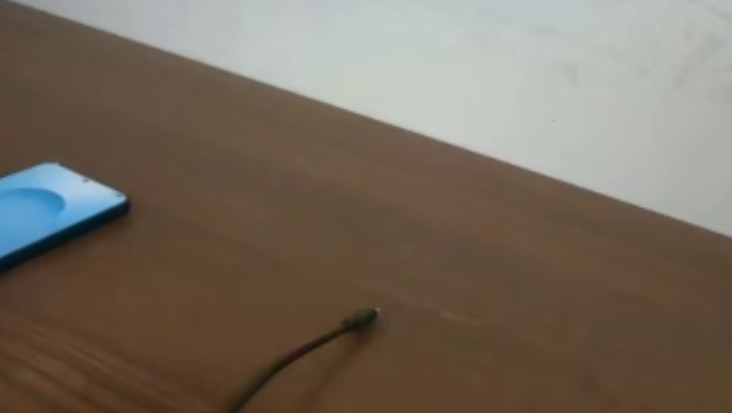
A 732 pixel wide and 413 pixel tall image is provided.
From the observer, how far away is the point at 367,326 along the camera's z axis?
1.303ft

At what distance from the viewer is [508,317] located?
423 millimetres

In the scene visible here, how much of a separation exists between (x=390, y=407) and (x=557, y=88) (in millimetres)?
353

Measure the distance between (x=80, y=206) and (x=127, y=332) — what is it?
0.377 feet

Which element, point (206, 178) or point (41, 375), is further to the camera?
point (206, 178)

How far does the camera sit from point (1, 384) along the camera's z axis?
0.32 m

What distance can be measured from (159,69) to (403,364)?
43.9 cm

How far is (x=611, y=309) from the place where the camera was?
44.8 centimetres

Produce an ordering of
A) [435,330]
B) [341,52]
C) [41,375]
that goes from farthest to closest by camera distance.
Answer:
[341,52]
[435,330]
[41,375]

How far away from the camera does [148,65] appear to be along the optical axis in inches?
27.35

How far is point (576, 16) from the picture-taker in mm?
560

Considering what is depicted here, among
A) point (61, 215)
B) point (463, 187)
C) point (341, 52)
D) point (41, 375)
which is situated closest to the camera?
point (41, 375)

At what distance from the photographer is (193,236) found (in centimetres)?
45.0

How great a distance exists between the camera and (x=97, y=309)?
375mm

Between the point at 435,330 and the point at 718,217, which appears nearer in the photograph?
the point at 435,330

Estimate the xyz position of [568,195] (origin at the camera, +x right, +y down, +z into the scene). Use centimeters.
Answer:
(17.7, -0.9, 59.3)

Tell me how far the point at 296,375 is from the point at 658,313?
0.25 meters

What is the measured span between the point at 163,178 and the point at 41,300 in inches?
5.91

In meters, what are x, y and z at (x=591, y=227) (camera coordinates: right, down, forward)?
(0.183, 0.017, 0.547)

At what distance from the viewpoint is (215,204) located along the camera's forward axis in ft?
1.60

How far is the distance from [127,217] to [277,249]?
9.6 cm

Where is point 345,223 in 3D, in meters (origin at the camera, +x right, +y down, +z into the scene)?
(-0.013, 0.012, 0.493)

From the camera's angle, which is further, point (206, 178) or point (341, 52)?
point (341, 52)
